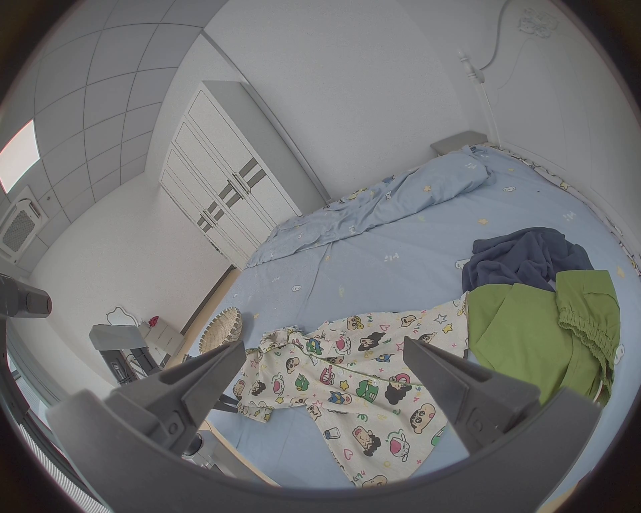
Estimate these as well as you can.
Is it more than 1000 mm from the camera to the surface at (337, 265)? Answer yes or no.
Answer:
no
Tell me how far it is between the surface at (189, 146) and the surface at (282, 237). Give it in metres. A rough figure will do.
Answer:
1.38 m
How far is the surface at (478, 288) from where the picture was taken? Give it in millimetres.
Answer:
247 mm
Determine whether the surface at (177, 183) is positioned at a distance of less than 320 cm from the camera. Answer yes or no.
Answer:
yes
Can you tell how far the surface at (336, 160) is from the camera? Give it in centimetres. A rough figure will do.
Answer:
156 cm
